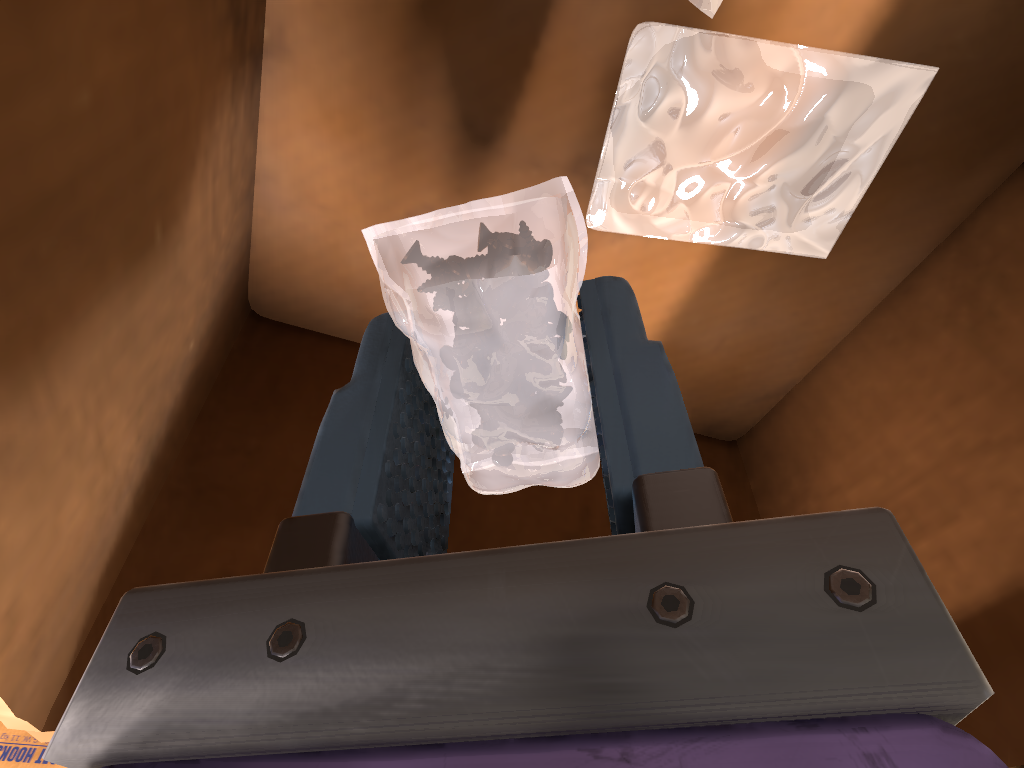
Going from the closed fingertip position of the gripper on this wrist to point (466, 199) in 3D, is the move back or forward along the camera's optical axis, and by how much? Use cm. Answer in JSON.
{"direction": "forward", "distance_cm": 4.8}

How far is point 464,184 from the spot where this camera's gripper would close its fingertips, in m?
0.07

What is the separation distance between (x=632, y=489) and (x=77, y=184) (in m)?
0.10

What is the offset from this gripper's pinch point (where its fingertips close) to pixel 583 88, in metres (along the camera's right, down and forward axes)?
(0.020, -0.076, 0.026)

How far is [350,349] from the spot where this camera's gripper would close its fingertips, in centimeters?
10.6

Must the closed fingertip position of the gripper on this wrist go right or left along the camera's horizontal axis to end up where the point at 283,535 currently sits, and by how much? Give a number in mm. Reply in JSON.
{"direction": "left", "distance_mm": 33}

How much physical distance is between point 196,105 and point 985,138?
0.695 ft

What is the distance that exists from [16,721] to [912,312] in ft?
0.89

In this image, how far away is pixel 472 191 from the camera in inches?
6.99

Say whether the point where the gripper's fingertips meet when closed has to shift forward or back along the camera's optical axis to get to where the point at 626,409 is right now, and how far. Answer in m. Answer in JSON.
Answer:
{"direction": "back", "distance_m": 0.044}

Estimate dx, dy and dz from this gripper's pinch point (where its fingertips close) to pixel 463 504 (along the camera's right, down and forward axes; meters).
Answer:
(-0.017, 0.048, 0.067)

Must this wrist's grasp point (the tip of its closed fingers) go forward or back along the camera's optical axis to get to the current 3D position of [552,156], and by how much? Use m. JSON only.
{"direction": "forward", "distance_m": 0.039}

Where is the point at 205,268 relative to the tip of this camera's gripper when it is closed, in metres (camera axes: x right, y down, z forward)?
(-0.083, -0.026, 0.023)

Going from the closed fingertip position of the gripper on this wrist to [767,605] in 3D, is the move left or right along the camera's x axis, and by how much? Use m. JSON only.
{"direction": "right", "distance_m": 0.026}

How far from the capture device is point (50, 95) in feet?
0.26

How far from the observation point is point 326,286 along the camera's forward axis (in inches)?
7.97

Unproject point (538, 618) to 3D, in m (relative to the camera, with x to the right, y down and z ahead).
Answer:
(0.003, 0.025, 0.061)

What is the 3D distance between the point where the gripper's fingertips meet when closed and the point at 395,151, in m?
0.08

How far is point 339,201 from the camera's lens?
0.590 ft

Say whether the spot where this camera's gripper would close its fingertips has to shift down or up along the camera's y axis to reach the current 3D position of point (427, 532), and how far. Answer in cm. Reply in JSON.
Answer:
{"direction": "down", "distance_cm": 3.4}
